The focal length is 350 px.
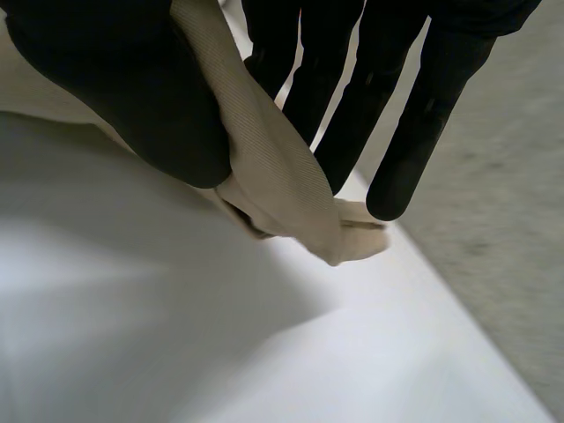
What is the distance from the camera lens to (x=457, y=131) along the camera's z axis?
53.4 centimetres

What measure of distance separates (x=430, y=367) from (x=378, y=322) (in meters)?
0.07

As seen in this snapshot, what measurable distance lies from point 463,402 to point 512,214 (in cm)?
29.2

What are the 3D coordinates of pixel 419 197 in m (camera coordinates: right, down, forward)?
(0.231, -0.018, 0.566)

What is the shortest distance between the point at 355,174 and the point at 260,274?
40.9 centimetres

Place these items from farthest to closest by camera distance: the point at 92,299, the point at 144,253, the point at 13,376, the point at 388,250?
the point at 388,250, the point at 144,253, the point at 92,299, the point at 13,376

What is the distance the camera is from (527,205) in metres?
0.48

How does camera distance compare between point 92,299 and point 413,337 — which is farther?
point 413,337

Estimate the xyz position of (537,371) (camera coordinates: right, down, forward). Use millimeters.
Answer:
(351, 221, 468)

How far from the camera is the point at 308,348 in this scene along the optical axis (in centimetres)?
22.5

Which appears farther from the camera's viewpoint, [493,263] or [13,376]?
[493,263]

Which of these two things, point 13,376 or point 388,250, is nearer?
point 13,376

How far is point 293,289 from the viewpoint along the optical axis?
0.844ft

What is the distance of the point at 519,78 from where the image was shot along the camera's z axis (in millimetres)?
485

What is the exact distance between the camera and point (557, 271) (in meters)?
0.46

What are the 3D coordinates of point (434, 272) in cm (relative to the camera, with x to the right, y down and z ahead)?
(24.5, 10.1, 54.3)

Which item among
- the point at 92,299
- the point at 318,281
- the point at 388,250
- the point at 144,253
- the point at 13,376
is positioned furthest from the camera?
the point at 388,250

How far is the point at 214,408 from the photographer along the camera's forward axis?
15.8 centimetres

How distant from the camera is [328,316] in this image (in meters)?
0.26

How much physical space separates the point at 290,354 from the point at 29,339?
0.446ft

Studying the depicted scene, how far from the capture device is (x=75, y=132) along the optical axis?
215 millimetres

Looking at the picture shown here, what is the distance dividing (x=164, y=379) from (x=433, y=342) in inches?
11.78

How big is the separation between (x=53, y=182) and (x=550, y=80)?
1.914ft
